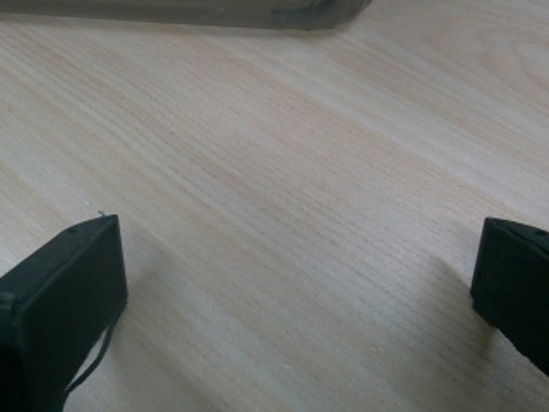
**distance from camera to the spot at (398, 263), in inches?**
Looks like 4.0 in.

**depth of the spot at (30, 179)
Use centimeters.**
11.2 cm.

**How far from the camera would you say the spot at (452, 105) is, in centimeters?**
The spot at (452, 105) sits about 12.9 cm away.

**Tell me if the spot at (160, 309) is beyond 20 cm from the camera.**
no

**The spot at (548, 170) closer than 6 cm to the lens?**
no

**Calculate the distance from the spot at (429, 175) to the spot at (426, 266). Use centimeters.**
3.0 cm

